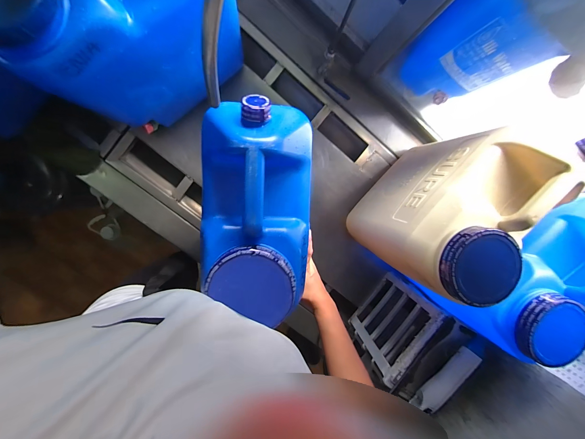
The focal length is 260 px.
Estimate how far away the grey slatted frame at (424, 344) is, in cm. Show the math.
Edge pixels: (357, 308), (461, 386)
Actual size ≈ 33.8 cm
Apparent size = √((461 − 357)² + (386 − 308)²) = 130 px
Depth = focal length × actual size ÷ apparent size = 260 × 33.8 ÷ 130 = 67.6 cm
